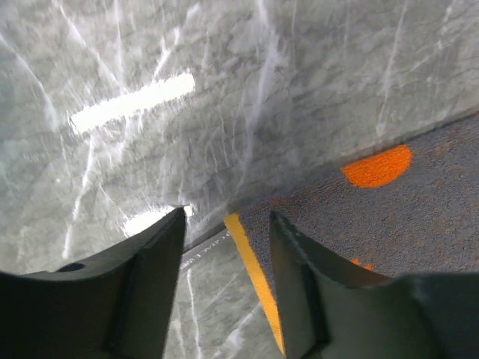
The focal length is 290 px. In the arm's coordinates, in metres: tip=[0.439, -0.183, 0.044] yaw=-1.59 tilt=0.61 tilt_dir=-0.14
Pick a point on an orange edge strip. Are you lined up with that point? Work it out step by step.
Orange edge strip: pixel (233, 224)
Where the gripper would land if it went straight down: (225, 197)
Gap right in the picture: about 0.005 m
Gap up in the picture: about -0.016 m
Picture right, in the arm's axes = (cos(yaw), sin(yaw)) = (cos(-1.59), sin(-1.59)) = (-0.019, -1.000)
Picture up, in the arm's axes = (-sin(yaw), cos(yaw)) = (1.000, -0.019)
Move = gap right * picture right + gap up * picture up = 0.005 * (-0.019, -1.000) + (-0.016) * (1.000, -0.019) = (-0.016, -0.005) m
Target = tip + move = (0.439, -0.183) + (-0.016, -0.005) = (0.423, -0.188) m
Length of the move = sqrt((-0.016)^2 + (-0.005)^2) = 0.017 m
Lined up (within 0.02 m)? 0.017 < 0.02, so yes
